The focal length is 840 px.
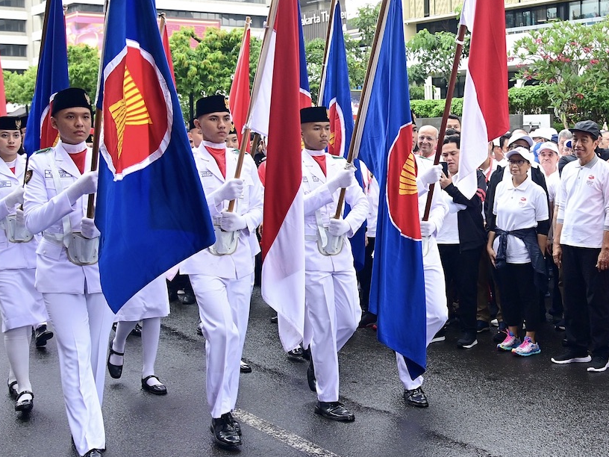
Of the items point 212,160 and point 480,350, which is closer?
point 212,160

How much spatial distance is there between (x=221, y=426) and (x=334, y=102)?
15.3 ft

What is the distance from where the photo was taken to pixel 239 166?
557 centimetres

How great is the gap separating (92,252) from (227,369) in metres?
1.14

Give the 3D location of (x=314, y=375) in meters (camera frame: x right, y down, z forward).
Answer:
(0.08, 1.11, 6.41)

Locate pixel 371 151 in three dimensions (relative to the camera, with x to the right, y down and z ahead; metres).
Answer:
(0.59, -0.68, 7.42)

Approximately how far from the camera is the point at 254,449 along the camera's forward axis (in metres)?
5.24

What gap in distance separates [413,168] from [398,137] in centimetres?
27

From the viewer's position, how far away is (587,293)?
23.6 feet

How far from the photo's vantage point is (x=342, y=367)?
7310mm

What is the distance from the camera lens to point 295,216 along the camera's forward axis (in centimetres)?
562

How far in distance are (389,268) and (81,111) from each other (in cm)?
244

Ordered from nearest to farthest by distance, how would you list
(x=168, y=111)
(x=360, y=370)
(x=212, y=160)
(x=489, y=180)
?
(x=168, y=111) < (x=212, y=160) < (x=360, y=370) < (x=489, y=180)

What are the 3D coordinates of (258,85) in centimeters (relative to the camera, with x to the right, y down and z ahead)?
(-32, -100, 591)

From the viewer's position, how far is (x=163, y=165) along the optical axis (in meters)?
4.92

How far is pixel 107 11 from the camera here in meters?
4.92

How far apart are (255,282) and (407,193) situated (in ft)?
19.9

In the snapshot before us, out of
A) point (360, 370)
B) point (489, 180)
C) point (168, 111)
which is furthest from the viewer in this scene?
point (489, 180)

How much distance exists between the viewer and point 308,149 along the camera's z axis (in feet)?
21.3

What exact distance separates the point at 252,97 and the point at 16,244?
2.46 meters

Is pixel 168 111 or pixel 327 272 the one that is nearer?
pixel 168 111

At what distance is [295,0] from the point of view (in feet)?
19.1
